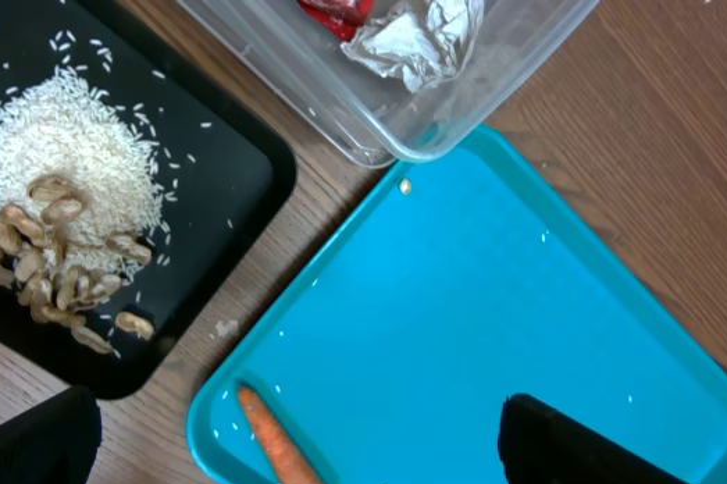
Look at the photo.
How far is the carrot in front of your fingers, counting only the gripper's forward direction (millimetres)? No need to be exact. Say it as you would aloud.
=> one hundred thirty-seven millimetres
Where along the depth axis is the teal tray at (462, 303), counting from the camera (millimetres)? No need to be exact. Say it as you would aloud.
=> three hundred twenty-seven millimetres
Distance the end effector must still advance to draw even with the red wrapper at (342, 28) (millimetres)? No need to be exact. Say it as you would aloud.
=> two hundred thirty-three millimetres
